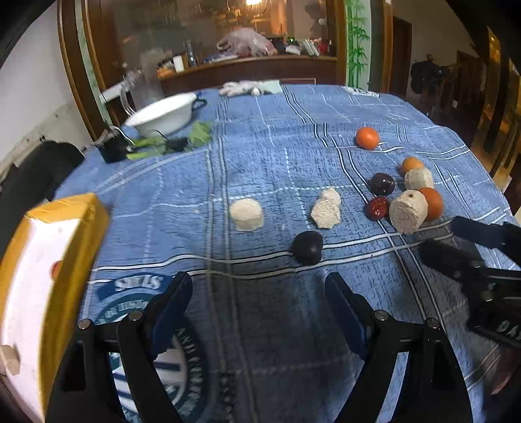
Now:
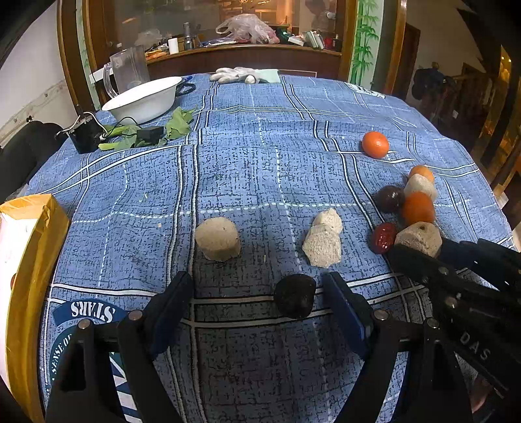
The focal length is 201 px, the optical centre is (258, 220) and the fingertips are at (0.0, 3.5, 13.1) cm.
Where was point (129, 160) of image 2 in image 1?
[163, 165]
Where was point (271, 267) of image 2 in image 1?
[288, 232]
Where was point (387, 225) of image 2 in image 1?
[379, 198]
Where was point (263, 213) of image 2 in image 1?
[279, 195]
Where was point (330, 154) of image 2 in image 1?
[328, 149]
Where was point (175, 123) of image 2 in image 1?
[197, 134]
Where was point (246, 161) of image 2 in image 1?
[263, 159]
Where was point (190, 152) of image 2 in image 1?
[216, 154]
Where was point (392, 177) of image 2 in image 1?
[384, 163]
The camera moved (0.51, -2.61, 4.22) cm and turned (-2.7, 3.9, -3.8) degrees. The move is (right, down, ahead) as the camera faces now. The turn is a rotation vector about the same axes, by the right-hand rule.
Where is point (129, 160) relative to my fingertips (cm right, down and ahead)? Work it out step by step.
In image 1: (163, 165)
Lens distortion: too large to triangulate
Depth by eye: about 16.8 cm
Right of the camera: about -13.2 cm
Down from the camera: about -6.1 cm
From the fingertips = (right, down, depth) - fingertips = (-13.2, -6.1, 16.8) - (0.0, 3.5, 13.1) = (-13.2, -9.6, 3.7) cm
Between the fingers? no
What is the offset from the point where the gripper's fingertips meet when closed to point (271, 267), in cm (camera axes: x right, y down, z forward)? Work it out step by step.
In image 1: (288, 232)
Lens distortion: small
Without the rotation = (288, 232) rotated by (2.7, -3.9, 3.8) degrees = (274, 224)
Disparity in y = 224 - 267 = -43 px
Pixels from centre = 224 - 220 = 4 px
Depth = (focal length * move down - pixels from centre * move ahead) / disparity = (201 * (-2.61) - 4 * 4.22) / (-43) = (-524.61 - 16.88) / (-43) = -541.49 / (-43) = 12.6 cm
Right of the camera = (x - centre x) * depth / focal length = (271 - 258) * 12.6 / 201 = 0.8 cm
Down from the camera = (y - centre y) * depth / focal length = (267 - 220) * 12.6 / 201 = 2.9 cm
From the fingertips = (right, down, depth) - fingertips = (0.8, 2.9, 12.6) - (0.0, 3.5, 13.1) = (0.8, -0.6, -0.5) cm
Between the fingers? yes
